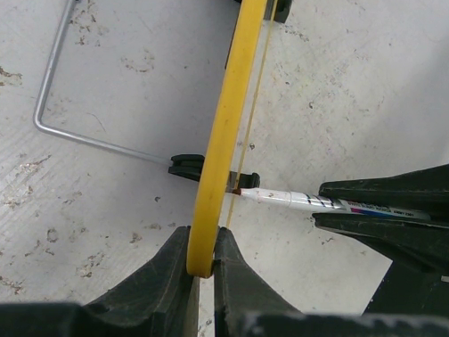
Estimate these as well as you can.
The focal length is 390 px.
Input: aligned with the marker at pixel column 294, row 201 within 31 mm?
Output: no
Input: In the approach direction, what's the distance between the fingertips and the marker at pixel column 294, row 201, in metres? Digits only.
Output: 0.053
